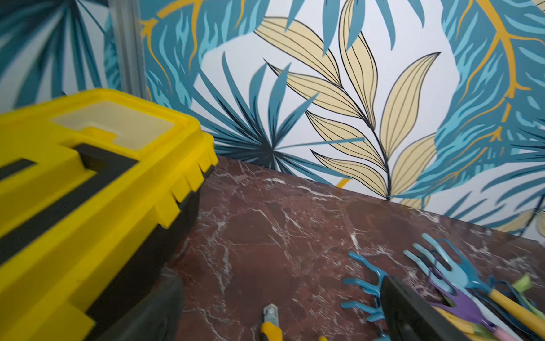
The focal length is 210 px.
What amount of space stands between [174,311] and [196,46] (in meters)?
0.45

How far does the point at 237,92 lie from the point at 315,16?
20.4cm

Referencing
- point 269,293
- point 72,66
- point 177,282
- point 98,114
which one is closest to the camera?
point 177,282

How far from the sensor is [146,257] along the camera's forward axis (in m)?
0.23

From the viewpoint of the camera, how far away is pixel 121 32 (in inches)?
15.43

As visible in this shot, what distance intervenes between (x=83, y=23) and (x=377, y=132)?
0.58 m

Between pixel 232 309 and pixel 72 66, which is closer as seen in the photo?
pixel 232 309

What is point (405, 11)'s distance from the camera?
1.174 feet

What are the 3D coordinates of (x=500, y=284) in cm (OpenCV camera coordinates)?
(50.1, 23.3, 43.5)

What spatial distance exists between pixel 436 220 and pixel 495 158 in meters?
0.20

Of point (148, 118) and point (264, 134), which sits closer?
point (148, 118)

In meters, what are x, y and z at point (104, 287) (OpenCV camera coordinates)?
(-0.122, 0.079, 0.158)

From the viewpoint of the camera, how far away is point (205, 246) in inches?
13.71

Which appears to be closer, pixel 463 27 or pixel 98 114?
pixel 98 114

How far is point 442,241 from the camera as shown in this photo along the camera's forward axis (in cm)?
49.7

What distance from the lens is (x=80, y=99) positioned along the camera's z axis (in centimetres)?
24.6

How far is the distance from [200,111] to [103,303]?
394 mm

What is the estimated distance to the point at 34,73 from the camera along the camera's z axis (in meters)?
0.30

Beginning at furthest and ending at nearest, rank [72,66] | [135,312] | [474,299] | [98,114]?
1. [474,299]
2. [72,66]
3. [98,114]
4. [135,312]

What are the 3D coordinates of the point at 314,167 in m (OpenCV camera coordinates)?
(0.112, -0.007, 0.540)

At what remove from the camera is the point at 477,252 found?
0.50 meters

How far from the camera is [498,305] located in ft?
1.21

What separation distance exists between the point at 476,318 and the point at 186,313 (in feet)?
1.48
